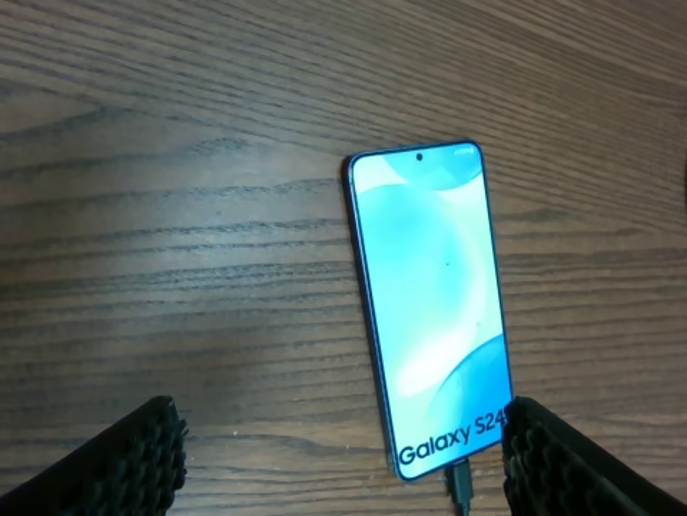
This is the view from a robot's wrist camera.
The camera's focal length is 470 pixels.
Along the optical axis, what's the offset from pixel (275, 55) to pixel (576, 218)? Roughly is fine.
Approximately 8 cm
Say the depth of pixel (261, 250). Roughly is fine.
Approximately 20 cm
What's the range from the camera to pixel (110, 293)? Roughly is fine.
Approximately 18 cm
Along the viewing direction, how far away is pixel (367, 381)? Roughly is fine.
Approximately 22 cm
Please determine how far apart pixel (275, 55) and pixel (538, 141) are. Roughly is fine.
Approximately 16 cm
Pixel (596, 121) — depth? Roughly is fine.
Approximately 28 cm
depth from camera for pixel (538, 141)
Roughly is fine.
Approximately 27 cm
